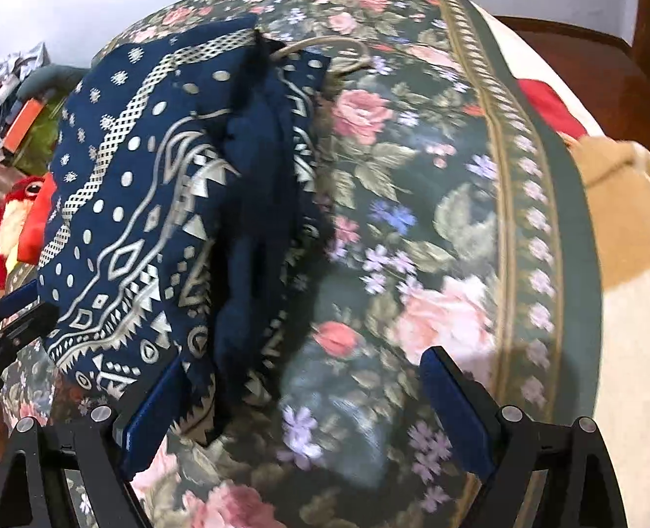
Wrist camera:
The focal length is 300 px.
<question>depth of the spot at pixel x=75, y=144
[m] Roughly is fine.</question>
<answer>0.14 m.</answer>
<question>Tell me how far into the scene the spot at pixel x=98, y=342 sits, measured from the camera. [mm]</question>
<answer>126 mm.</answer>
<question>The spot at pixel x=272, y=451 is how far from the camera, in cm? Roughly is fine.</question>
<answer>12 cm.</answer>
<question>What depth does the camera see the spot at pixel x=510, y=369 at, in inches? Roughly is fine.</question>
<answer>5 in.</answer>
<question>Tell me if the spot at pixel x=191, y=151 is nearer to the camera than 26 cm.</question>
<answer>Yes.</answer>
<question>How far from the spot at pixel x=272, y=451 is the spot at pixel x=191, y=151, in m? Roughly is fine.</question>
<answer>0.14 m.</answer>
